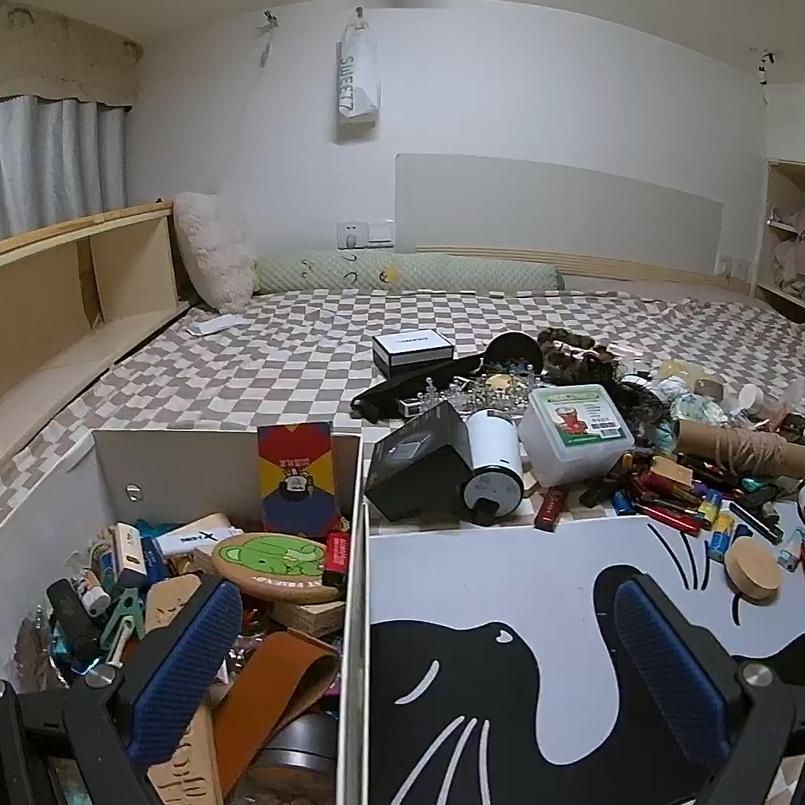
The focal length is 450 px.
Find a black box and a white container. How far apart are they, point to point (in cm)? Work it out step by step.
Black box: at (418, 469), depth: about 41.6 cm
White container: at (573, 433), depth: about 43.8 cm
Gap across the image: about 15.9 cm
Depth gap = 43.8 - 41.6 = 2.2 cm
Total distance = sqrt(gap across the image^2 + depth gap^2) = sqrt(15.9^2 + 2.2^2) = 16.1 cm
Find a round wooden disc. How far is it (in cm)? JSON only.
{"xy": [751, 565], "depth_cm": 33.2}
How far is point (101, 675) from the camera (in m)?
0.06
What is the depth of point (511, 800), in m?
0.20
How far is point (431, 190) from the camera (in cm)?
118.2
